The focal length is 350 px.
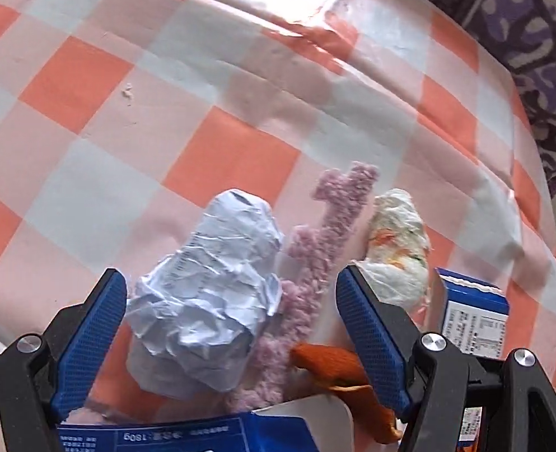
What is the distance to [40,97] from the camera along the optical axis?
0.528 ft

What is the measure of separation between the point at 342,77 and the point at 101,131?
149mm

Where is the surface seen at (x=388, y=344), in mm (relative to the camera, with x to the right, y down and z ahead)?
(30, 32, 85)

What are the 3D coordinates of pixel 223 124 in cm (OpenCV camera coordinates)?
(-3.0, -5.7, 18.5)

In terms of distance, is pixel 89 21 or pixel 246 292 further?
pixel 89 21

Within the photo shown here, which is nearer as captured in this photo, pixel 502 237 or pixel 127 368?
pixel 127 368

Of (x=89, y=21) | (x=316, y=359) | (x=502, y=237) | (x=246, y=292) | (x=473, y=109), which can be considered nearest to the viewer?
(x=246, y=292)

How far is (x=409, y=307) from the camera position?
15.8 cm

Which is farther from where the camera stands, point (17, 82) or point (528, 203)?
point (528, 203)

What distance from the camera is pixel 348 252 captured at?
18.5 cm

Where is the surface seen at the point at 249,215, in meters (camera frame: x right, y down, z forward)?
(-0.011, -0.004, 0.137)

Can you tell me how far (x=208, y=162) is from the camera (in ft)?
0.585

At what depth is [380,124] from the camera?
200 millimetres

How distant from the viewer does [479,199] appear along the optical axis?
0.674 ft

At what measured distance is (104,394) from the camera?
0.140 metres

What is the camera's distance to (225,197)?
0.138 m

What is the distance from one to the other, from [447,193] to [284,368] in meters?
0.145

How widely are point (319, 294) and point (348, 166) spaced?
0.077m

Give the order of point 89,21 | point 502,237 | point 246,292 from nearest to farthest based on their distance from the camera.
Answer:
point 246,292
point 89,21
point 502,237

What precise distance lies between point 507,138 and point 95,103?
0.316 meters

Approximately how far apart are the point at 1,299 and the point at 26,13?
0.669 feet

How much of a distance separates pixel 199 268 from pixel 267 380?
0.225ft

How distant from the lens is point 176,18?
186 mm
